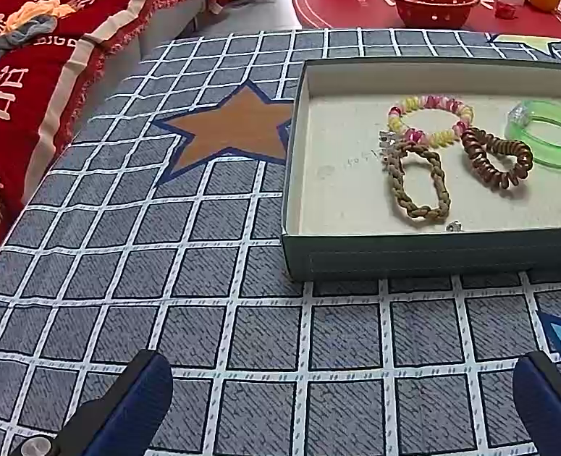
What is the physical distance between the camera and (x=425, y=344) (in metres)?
0.197

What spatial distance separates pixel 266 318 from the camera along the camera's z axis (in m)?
0.222

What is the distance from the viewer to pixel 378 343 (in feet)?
0.663

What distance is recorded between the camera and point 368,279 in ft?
0.753

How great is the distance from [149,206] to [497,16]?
90.2cm

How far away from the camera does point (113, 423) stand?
7.7 centimetres

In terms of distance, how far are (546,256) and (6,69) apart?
1.155 m

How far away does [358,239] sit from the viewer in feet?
0.679

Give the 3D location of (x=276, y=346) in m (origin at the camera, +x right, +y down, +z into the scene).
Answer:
(-0.002, 0.057, 0.210)

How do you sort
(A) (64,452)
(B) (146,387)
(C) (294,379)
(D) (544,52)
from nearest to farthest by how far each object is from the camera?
1. (A) (64,452)
2. (B) (146,387)
3. (C) (294,379)
4. (D) (544,52)

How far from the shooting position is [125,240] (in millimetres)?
281

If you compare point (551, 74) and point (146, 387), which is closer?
point (146, 387)

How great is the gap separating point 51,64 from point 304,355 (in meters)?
1.065

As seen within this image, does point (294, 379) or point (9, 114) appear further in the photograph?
point (9, 114)

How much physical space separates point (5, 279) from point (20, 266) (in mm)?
15

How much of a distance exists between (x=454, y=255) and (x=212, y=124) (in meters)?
0.237

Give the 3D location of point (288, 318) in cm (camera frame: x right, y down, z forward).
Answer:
(0.4, 4.5, 22.1)

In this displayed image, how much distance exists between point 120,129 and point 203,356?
262 millimetres

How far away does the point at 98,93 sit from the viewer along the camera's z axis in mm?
1120

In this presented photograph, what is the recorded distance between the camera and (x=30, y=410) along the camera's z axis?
0.199 metres

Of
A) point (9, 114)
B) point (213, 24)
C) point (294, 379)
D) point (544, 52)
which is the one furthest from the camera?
point (213, 24)

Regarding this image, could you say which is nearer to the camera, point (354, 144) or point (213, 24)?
point (354, 144)

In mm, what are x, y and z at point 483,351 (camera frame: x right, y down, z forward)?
(94, 59, 189)
